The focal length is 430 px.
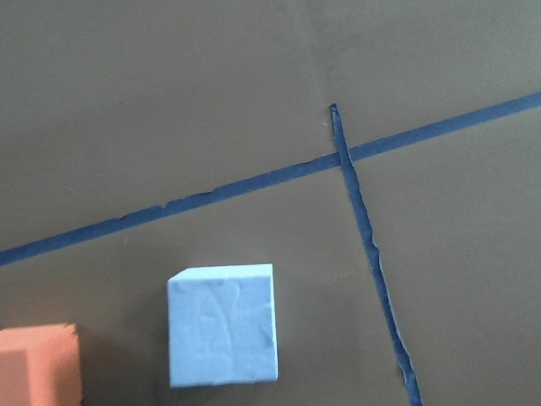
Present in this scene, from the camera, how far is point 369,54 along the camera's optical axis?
0.340 m

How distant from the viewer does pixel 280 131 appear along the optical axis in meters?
0.334

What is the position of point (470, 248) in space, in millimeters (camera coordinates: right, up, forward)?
(155, -36, 332)

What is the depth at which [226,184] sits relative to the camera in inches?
13.02

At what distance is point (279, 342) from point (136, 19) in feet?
0.886

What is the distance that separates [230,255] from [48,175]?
14.9 cm

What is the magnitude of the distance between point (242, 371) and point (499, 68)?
0.986ft

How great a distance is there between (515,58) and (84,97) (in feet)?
1.113

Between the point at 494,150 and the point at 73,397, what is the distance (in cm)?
36.1

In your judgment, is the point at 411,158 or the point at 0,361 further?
the point at 411,158

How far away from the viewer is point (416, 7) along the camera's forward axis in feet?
1.123

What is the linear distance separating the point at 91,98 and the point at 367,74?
21.3 cm

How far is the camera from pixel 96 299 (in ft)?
1.054

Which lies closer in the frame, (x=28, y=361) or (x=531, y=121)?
(x=28, y=361)

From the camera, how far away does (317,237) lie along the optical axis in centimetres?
33.1

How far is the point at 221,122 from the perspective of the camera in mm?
333

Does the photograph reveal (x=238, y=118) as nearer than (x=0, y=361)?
No

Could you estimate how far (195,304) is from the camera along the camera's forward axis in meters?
0.251

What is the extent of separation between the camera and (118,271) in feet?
1.062

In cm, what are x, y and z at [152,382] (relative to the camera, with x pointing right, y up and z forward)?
(-8.7, -13.3, 31.8)

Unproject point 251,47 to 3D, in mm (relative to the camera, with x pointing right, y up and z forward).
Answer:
(-15, 121, 337)
